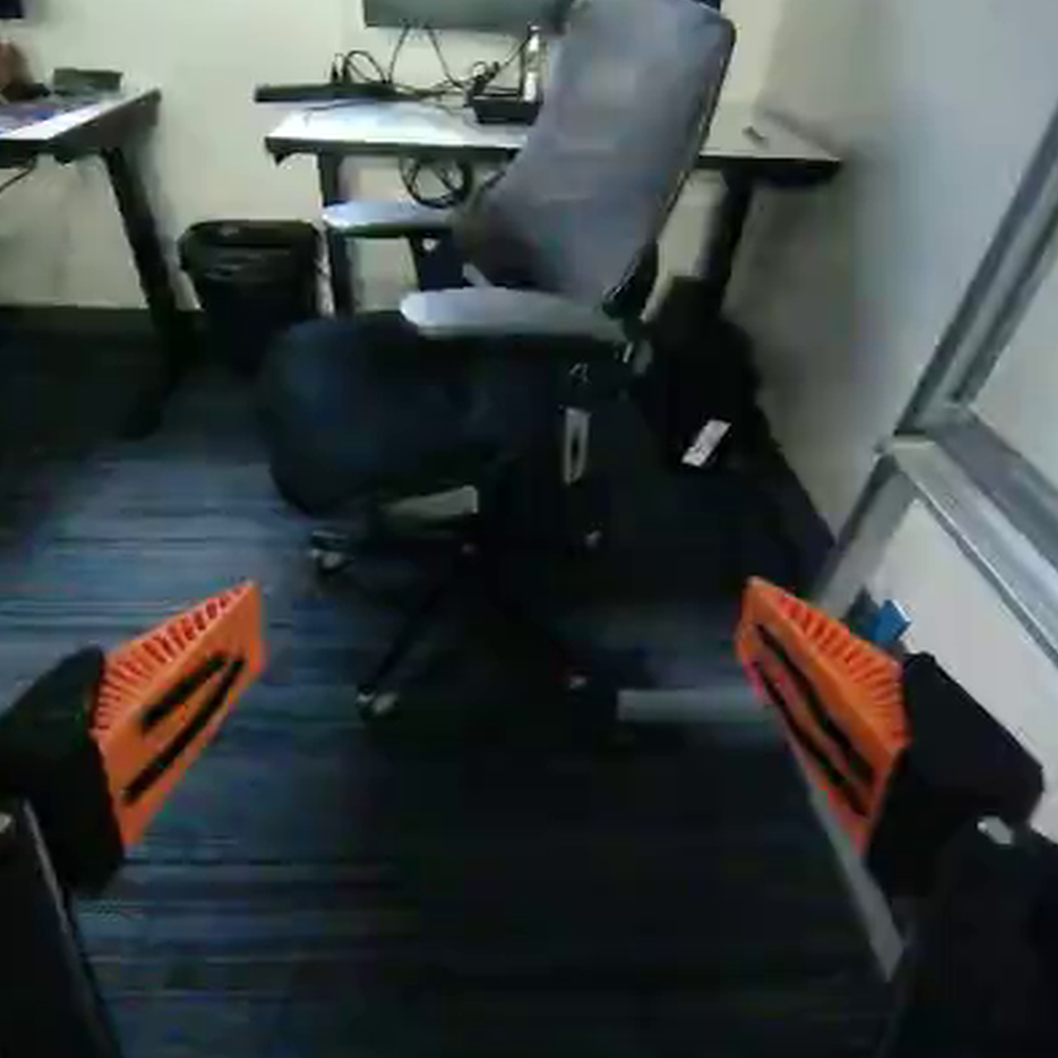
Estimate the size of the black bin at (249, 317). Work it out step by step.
True span ≈ 43.1 cm
Endpoints: (249, 220), (249, 370)
Span in pixels = 370 − 220 = 150 px
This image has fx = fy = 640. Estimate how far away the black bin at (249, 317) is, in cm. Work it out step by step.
Depth = focal length × true span / span in pixels = 640 × 43.1 / 150 = 183.9 cm
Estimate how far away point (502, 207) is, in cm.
99.0
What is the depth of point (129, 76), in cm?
168.6
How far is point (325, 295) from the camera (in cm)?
203.7
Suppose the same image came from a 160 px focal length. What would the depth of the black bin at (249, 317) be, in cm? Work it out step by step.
Depth = focal length × true span / span in pixels = 160 × 43.1 / 150 = 46.0 cm
